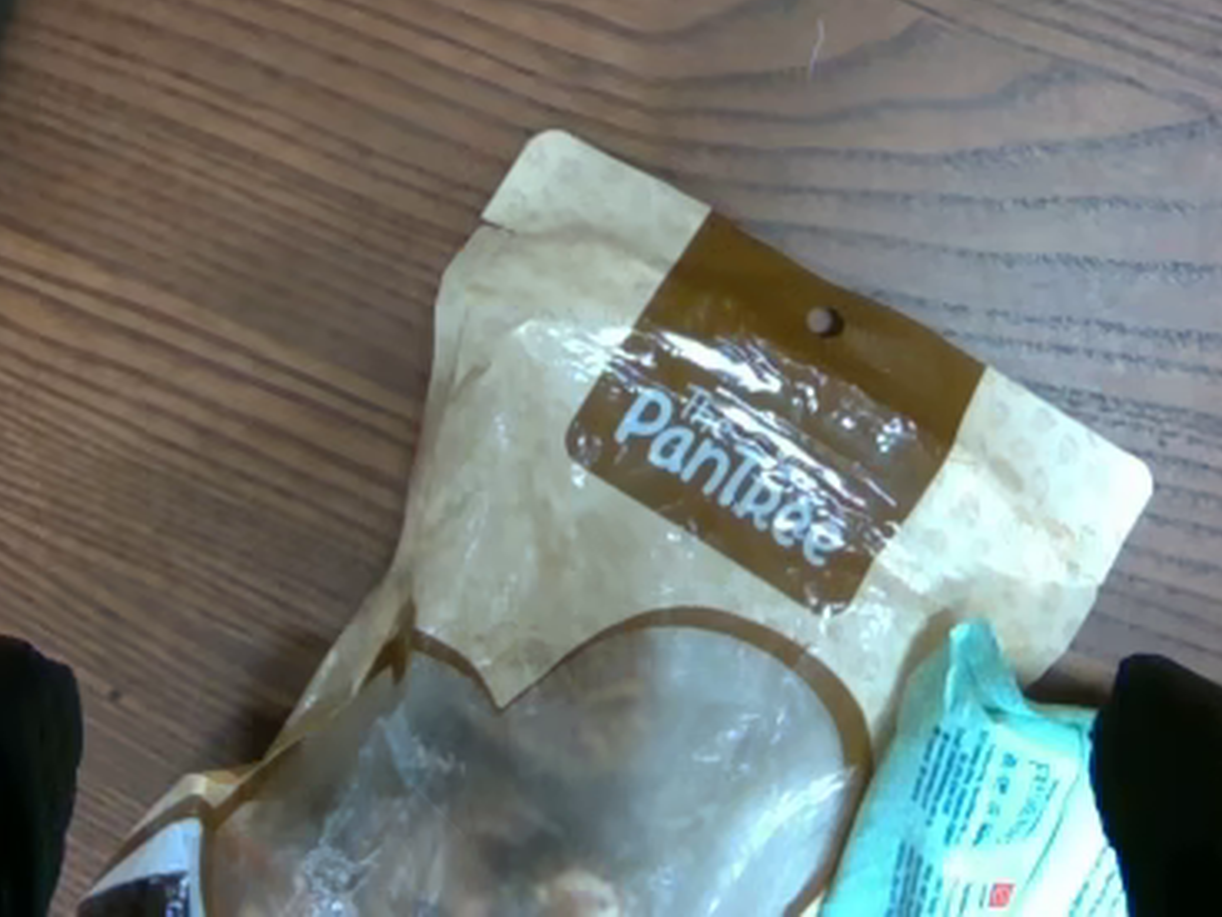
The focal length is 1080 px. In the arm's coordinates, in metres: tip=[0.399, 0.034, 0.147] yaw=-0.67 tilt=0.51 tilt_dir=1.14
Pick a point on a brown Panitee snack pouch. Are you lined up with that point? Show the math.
Brown Panitee snack pouch: at (738, 486)
Where the gripper would land: (650, 511)
Error right in the image ≈ 0.018 m
Error up in the image ≈ 0.005 m
Image right, in the arm's axes = (cos(yaw), sin(yaw)) = (cos(-0.67), sin(-0.67)) = (0.784, -0.621)
Image up, in the arm's axes = (-sin(yaw), cos(yaw)) = (0.621, 0.784)
Move = error right · image right + error up · image up = 0.018 · (0.784, -0.621) + 0.005 · (0.621, 0.784) = (0.017, -0.007) m
Goal = tip + move = (0.399, 0.034) + (0.017, -0.007) = (0.416, 0.027) m
Length of the move = √(0.017² + (-0.007)²) = 0.018 m
Lined up (within 0.02 m)? 0.018 < 0.02, so yes
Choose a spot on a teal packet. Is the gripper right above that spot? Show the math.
Teal packet: at (981, 838)
Where the gripper would land: (650, 511)
Error right in the image ≈ 0.064 m
Error up in the image ≈ -0.059 m
Image right, in the arm's axes = (cos(yaw), sin(yaw)) = (cos(-0.67), sin(-0.67)) = (0.784, -0.621)
Image up, in the arm's axes = (-sin(yaw), cos(yaw)) = (0.621, 0.784)
Move = error right · image right + error up · image up = 0.064 · (0.784, -0.621) + (-0.059) · (0.621, 0.784) = (0.014, -0.086) m
Goal = tip + move = (0.399, 0.034) + (0.014, -0.086) = (0.413, -0.052) m
Length of the move = √(0.014² + (-0.086)²) = 0.087 m
Lined up (within 0.02 m)? 0.087 ≥ 0.02, so no
